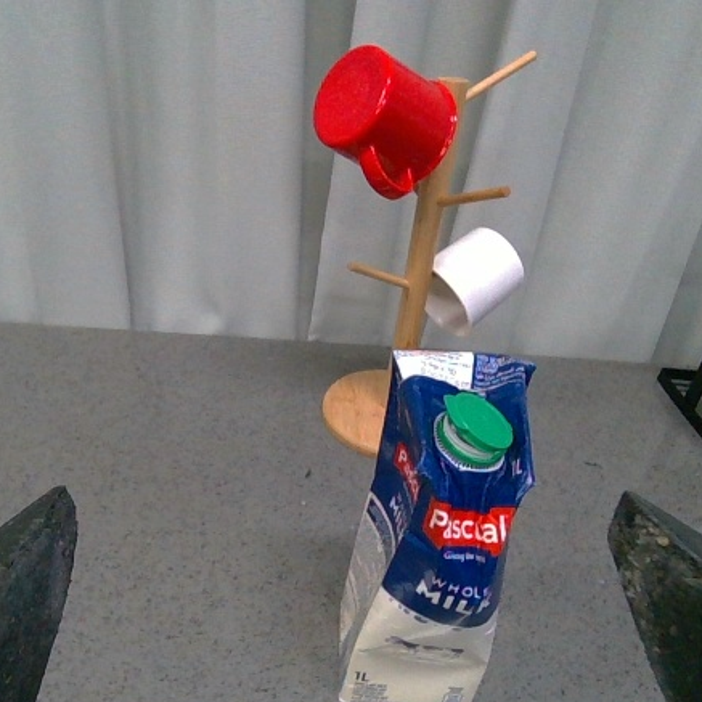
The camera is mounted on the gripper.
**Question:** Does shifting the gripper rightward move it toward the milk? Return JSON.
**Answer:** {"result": true}

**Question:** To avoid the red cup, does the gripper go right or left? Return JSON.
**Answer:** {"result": "left"}

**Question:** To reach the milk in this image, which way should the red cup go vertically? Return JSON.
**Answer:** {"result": "down"}

